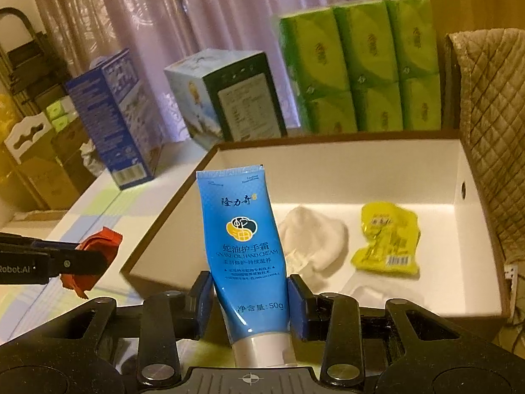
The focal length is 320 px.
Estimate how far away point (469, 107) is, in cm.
46.4
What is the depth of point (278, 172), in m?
0.452
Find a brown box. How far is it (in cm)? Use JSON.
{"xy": [418, 171], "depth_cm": 36.7}
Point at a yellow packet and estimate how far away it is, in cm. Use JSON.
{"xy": [390, 228], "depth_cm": 36.2}
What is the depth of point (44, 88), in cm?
162.6
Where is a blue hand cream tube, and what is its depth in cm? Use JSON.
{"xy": [245, 255], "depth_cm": 14.9}
